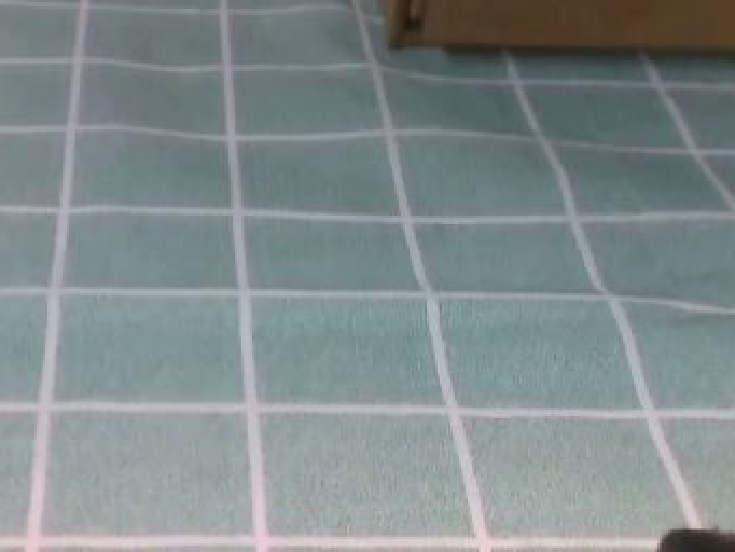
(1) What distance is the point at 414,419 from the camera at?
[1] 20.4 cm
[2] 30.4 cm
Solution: [2]
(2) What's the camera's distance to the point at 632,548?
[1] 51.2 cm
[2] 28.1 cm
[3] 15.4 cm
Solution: [2]
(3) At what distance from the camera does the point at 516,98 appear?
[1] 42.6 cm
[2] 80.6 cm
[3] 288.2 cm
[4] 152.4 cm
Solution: [1]
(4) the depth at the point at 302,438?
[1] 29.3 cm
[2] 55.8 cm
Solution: [1]
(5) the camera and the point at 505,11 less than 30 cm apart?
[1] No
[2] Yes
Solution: [1]
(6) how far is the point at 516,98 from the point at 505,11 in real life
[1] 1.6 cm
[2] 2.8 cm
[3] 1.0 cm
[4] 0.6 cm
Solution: [2]
